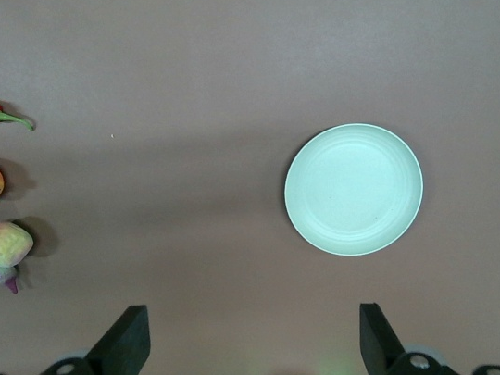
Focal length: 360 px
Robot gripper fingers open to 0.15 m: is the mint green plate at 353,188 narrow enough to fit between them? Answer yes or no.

no

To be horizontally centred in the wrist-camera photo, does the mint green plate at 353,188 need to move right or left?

left

